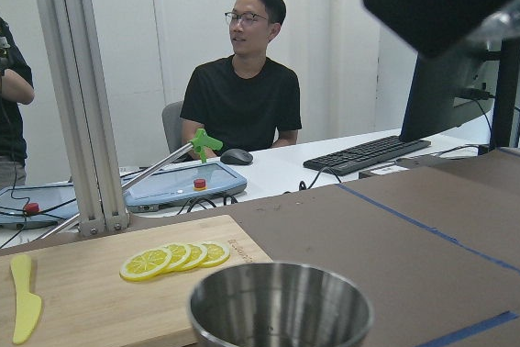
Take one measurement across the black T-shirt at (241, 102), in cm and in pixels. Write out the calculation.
Physical size ≈ 48.0 cm
Edges: (183, 108), (299, 98)
Size in pixels = √((299 - 183)² + (108 - 98)²) = 116 px
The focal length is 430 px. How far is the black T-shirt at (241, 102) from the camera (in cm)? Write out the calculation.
Distance = focal length × physical size / size in pixels = 430 × 48.0 / 116 = 177.9 cm
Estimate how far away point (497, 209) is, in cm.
61.9
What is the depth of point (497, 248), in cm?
51.1
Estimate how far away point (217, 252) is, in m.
0.494
